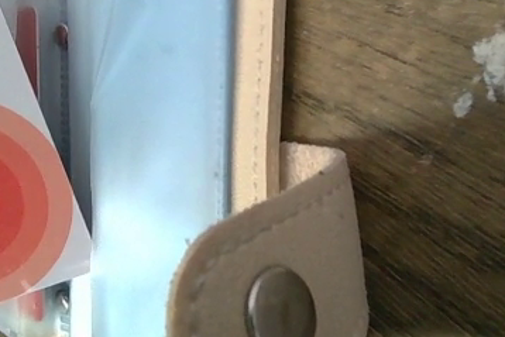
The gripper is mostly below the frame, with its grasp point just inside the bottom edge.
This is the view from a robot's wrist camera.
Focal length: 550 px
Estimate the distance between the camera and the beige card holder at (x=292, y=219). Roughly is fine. 71 mm
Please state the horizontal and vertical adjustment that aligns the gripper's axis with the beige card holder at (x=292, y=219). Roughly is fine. Right by 4 mm, up by 31 mm
